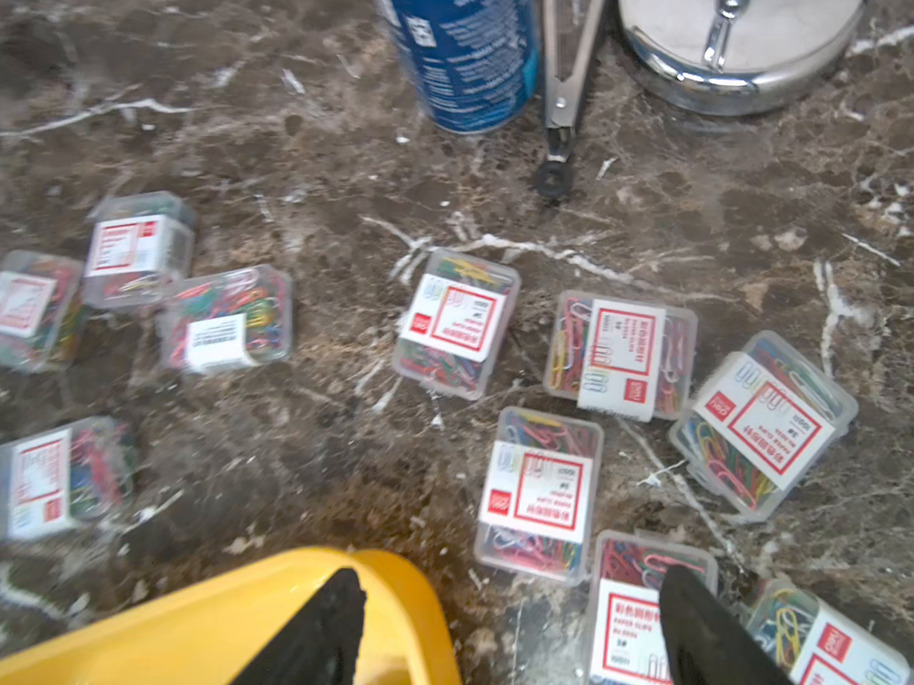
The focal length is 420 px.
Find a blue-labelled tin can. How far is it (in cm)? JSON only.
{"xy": [461, 20], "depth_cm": 20.5}
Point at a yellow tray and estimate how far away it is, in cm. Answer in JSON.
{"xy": [138, 670], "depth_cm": 22.8}
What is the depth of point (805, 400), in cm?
19.1
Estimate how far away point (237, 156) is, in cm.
30.2
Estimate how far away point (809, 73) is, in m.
0.238
